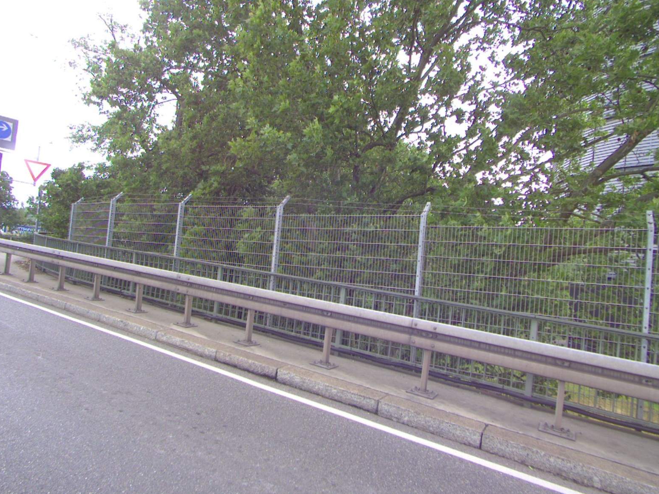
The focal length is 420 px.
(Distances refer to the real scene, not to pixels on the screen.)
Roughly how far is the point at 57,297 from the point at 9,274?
3408mm

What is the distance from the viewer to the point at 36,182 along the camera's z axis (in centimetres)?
1457

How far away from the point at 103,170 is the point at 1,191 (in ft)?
110

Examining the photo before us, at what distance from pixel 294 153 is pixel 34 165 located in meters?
12.1

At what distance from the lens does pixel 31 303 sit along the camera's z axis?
7.77 meters

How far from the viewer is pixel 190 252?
431 inches

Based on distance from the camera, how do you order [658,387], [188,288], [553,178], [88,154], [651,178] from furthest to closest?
1. [88,154]
2. [553,178]
3. [651,178]
4. [188,288]
5. [658,387]

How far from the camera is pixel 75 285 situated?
32.6 feet

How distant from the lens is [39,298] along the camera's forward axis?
26.0ft

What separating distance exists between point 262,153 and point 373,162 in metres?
3.03

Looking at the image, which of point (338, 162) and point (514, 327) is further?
point (338, 162)

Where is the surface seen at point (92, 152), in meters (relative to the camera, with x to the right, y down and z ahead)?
(-11.09, -4.29, 19.52)

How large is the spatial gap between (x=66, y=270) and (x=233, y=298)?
199 inches

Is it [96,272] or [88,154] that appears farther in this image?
[88,154]

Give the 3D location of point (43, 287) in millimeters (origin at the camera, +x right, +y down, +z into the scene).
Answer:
(-6190, 840, 8936)

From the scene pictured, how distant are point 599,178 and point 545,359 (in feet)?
15.5

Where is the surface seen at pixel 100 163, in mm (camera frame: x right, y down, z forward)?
(-10136, -3546, 18470)

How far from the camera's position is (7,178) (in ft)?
143

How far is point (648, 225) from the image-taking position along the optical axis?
5616 mm

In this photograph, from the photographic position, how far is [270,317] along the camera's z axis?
694cm

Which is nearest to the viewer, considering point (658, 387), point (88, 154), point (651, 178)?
point (658, 387)

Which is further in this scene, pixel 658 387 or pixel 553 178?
pixel 553 178

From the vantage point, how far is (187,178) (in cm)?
1320
